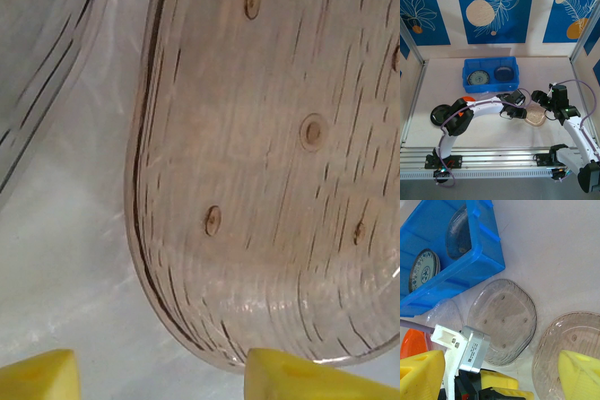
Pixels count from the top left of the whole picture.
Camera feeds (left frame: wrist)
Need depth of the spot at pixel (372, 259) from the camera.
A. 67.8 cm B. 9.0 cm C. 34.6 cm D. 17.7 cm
D

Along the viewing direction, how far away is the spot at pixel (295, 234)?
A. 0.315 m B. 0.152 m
B

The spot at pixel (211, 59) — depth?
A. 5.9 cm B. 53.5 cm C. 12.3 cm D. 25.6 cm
C

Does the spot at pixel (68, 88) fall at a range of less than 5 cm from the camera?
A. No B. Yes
A

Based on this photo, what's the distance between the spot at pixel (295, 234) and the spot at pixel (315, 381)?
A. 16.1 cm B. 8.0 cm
B

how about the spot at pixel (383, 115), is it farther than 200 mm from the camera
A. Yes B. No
B

